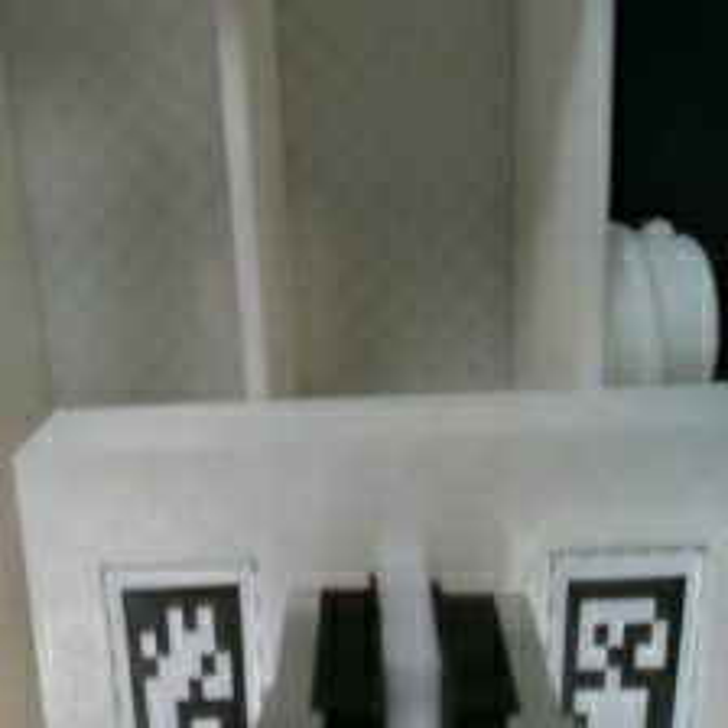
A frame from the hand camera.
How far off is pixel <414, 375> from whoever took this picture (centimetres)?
13.4
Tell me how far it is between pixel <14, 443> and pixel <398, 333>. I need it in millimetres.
101
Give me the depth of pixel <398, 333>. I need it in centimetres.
13.2
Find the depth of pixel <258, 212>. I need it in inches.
3.7
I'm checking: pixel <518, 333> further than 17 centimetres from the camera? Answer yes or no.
no
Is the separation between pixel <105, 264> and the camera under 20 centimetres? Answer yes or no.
yes
